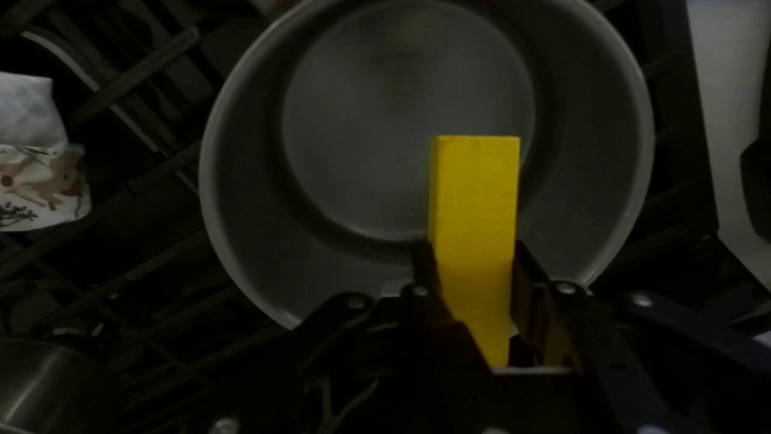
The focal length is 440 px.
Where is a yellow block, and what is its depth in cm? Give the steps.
Position in the image: (474, 161)
Opposite edges: (434, 248), (514, 252)
Span in pixels = √((514 - 434)² + (252 - 248)²) = 80 px
Physical span ≈ 2.9 cm
Depth = focal length × physical span / span in pixels = 440 × 2.9 / 80 = 15.9 cm
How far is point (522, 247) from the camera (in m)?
0.160
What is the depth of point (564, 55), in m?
0.204
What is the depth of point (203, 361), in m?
0.382
